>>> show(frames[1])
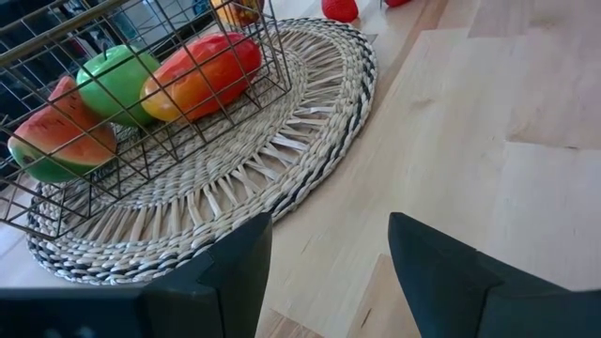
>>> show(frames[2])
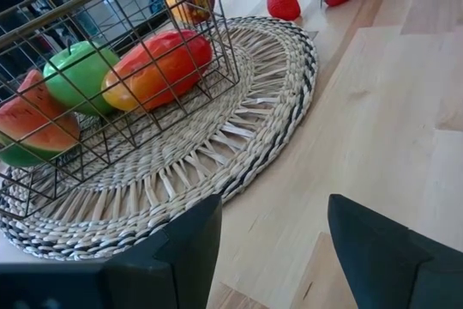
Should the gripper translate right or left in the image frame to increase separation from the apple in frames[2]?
Right
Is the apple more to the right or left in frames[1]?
Left
